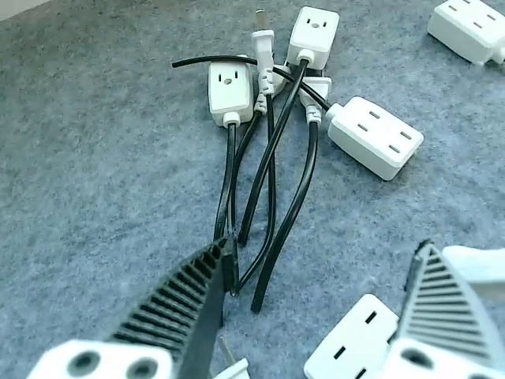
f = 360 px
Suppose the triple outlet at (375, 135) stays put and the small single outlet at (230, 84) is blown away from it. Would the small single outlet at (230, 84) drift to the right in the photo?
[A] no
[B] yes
A
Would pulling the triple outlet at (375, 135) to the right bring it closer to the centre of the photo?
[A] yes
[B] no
B
